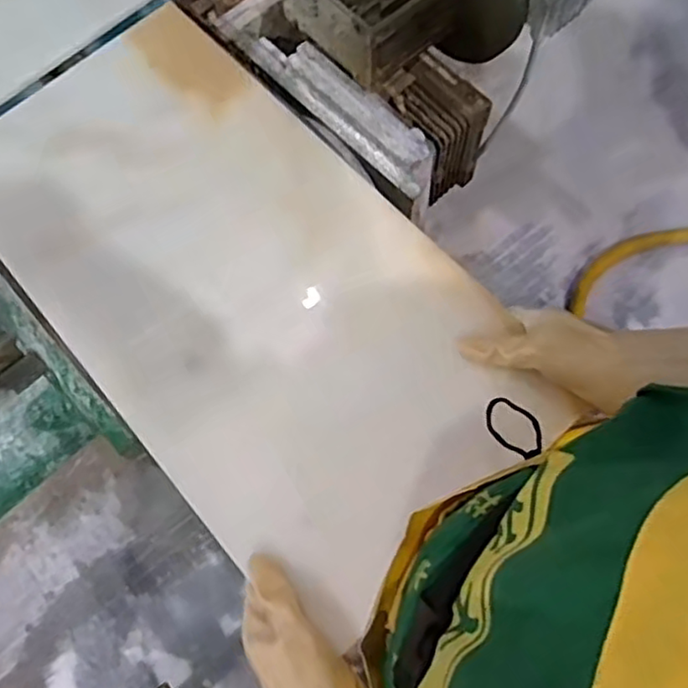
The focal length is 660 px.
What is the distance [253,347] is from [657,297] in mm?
1070

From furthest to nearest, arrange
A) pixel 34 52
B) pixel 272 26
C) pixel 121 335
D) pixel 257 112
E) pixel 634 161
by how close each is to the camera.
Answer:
1. pixel 634 161
2. pixel 272 26
3. pixel 34 52
4. pixel 257 112
5. pixel 121 335

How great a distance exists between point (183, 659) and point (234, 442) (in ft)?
2.848

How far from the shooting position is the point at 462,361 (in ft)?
1.775

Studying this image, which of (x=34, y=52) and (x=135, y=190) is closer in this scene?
(x=135, y=190)

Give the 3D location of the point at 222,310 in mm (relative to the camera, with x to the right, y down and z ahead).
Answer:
(-107, -30, 586)

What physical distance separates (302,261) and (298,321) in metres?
0.059

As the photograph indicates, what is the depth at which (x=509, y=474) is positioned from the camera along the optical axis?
442 millimetres

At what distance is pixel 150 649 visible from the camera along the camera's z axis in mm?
1246

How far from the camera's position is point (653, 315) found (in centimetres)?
134.8

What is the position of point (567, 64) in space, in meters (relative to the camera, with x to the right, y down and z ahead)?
(0.519, -0.647, 1.484)

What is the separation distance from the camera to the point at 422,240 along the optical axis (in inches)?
23.13

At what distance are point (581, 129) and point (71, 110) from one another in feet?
3.998

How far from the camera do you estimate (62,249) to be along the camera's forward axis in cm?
61.9

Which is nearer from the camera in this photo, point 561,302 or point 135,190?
point 135,190

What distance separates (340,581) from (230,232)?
316mm

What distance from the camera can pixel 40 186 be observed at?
65.2 centimetres

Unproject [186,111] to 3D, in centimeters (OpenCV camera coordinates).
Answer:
(-15.9, -23.5, 65.8)

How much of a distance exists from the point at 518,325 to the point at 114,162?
419 mm

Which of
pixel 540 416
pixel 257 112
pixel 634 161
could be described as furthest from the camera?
pixel 634 161

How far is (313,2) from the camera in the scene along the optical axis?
668 mm

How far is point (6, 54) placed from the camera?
2.347 feet
